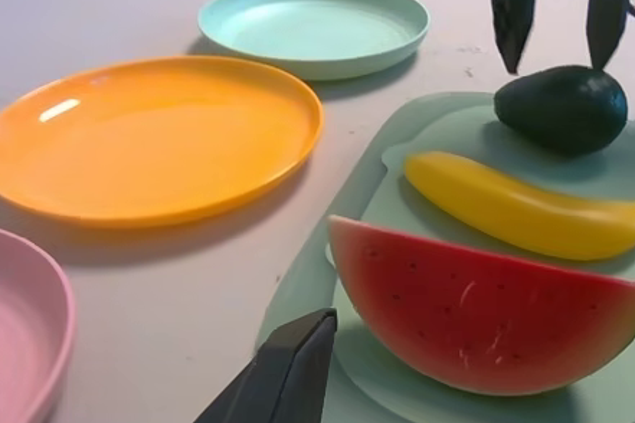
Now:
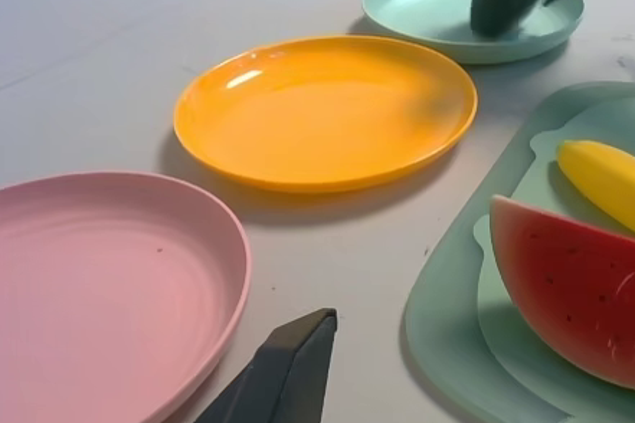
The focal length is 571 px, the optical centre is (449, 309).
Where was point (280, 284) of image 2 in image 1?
[114, 328]
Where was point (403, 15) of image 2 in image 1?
[244, 33]
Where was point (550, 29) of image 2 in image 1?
[398, 43]
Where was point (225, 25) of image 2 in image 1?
[41, 47]
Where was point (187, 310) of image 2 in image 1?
[1, 370]
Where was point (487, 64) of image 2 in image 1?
[335, 79]
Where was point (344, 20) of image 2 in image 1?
[181, 40]
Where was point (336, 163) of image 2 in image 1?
[174, 192]
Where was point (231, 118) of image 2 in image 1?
[50, 151]
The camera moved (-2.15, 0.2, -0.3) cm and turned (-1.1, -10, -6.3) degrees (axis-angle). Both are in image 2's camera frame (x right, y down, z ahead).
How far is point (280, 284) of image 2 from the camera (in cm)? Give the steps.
Match in image 1: (114, 328)
Lens distortion: small
Without the rotation = (114, 328) rotated by (1.1, 10, 6.3) degrees = (237, 287)
Shift in x = 237 - 280 = -43 px
Pixels from centre = 237 - 449 = -212 px
Depth = (focal length * move right - pixels from centre * move ahead) / shift = (571 * (-2.15) - (-212) * (-0.3)) / (-43) = (-1227.65 - 63.6) / (-43) = -1291.25 / (-43) = 30.0 cm
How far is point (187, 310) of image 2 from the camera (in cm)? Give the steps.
Match in image 1: (1, 370)
Lens distortion: too large to triangulate
Depth: about 27.1 cm
